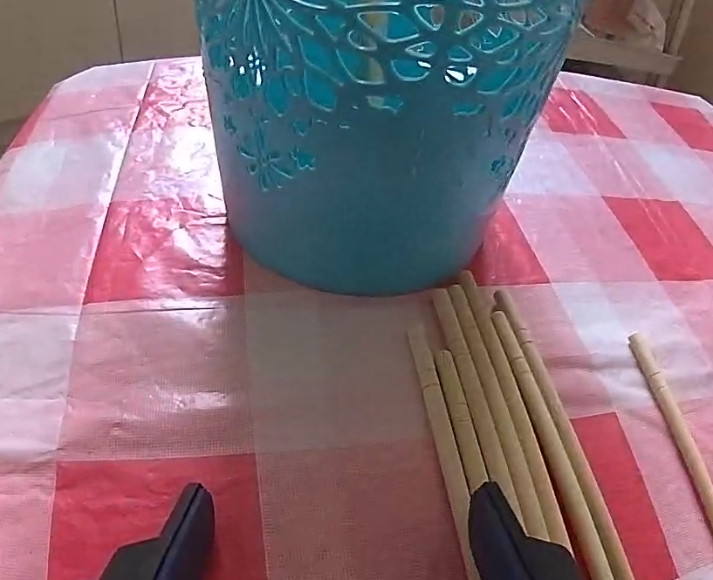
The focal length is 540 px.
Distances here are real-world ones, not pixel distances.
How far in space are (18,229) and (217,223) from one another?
8.4cm

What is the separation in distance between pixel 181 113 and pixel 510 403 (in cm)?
20.8

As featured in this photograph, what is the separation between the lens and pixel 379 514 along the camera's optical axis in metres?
0.125

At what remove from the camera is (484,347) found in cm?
16.4

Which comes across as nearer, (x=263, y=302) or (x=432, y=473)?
(x=432, y=473)

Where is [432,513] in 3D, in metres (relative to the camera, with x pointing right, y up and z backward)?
(0.020, -0.056, -0.126)

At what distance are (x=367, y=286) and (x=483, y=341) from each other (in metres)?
0.041

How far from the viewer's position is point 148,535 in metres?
0.114

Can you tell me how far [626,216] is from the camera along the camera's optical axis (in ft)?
0.751

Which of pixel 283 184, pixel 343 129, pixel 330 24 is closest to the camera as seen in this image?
pixel 330 24

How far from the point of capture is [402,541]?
0.395 feet

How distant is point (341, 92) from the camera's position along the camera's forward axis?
121 mm

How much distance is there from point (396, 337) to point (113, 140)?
0.551ft

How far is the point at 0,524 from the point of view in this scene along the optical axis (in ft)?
0.350

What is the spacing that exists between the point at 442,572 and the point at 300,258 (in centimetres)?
10.2

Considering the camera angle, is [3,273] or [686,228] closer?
[3,273]

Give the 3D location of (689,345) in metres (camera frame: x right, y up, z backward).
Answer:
(0.128, -0.017, -0.177)

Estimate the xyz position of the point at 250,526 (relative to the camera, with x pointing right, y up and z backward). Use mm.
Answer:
(-26, -57, -119)

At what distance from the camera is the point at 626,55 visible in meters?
0.759

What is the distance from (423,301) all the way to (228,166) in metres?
0.077

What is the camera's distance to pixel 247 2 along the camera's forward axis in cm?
11.3

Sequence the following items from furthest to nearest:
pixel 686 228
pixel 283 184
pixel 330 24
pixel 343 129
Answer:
pixel 686 228 → pixel 283 184 → pixel 343 129 → pixel 330 24

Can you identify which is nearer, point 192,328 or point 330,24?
point 330,24
